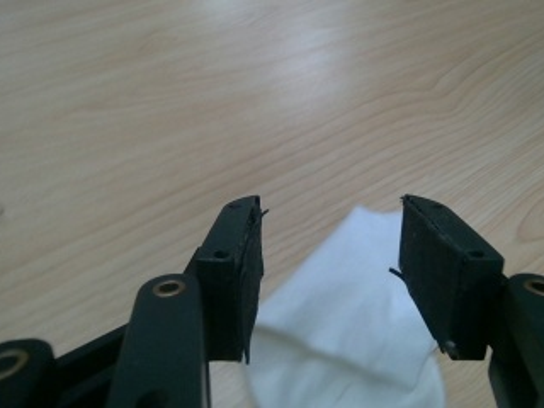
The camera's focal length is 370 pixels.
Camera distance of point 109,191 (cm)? 22.5 centimeters
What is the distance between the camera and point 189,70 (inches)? 11.3 inches
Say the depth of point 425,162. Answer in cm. 22.5 centimeters
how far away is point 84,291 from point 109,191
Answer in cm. 6.2 centimeters
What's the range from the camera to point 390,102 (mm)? 257 millimeters
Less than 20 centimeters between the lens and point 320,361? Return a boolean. true
